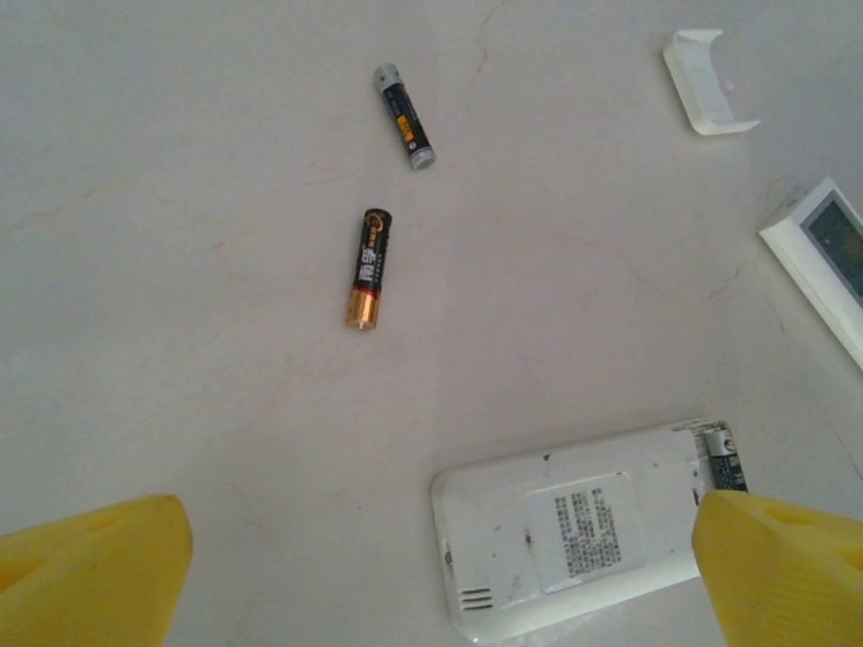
Question: gripper axis vs the gold-ended battery at pixel column 368, row 268: inside 11 millimeters?
Answer: No

Question: How far does the arm still need to advance before the fingertips are even with the gold-ended battery at pixel column 368, row 268 in mm? No need to be exact.
Answer: Around 105 millimeters

Question: How distant is the silver-ended battery at pixel column 403, row 116 from the gripper fingertips in mm? No need to be exact.
Answer: Around 160 millimeters

